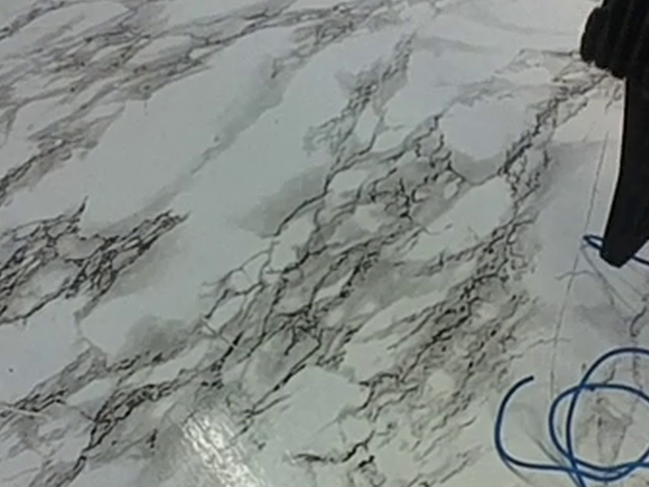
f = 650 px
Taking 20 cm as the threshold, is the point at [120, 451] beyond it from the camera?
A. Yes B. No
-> A
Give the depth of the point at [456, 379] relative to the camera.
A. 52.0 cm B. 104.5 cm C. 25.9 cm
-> C
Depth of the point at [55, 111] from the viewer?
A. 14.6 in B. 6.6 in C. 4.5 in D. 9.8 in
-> A
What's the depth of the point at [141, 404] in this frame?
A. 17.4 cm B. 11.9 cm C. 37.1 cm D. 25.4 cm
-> D
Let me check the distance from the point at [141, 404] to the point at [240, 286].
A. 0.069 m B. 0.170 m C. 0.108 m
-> A
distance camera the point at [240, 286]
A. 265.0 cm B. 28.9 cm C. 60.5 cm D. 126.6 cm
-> B
